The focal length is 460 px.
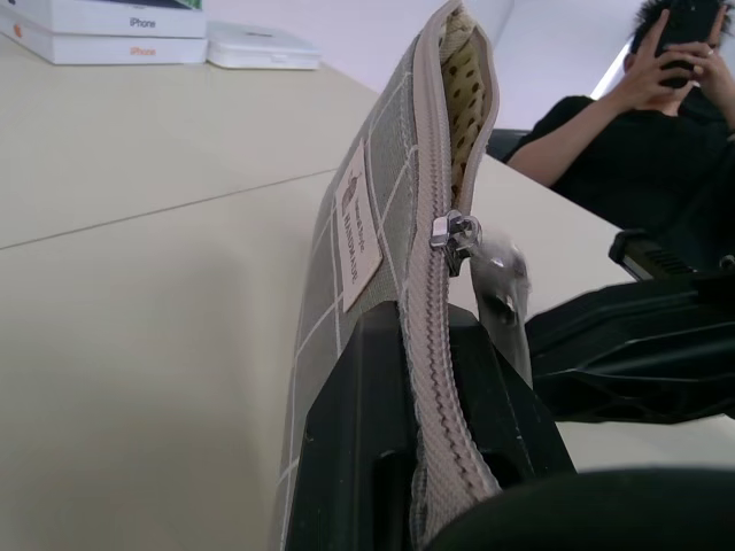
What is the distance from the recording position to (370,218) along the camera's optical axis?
12.3 centimetres

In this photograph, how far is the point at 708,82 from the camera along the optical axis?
0.78 m

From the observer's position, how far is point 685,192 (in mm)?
840

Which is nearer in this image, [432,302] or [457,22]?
[432,302]

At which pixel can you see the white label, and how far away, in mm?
[356,224], 131 mm

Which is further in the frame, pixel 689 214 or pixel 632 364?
pixel 689 214

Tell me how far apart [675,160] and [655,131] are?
66 mm

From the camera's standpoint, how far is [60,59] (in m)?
0.38

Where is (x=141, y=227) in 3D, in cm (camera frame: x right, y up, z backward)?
(-12.8, 2.9, -25.4)

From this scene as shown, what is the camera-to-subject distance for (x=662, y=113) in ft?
2.73

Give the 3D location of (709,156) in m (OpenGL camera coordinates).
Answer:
(0.629, 0.225, -0.824)

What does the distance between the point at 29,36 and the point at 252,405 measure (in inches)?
15.95

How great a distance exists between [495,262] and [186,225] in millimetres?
232

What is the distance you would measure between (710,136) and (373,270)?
98.6 cm

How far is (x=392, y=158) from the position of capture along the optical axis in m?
0.12

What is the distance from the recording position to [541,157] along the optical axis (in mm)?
883

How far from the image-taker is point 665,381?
0.10m
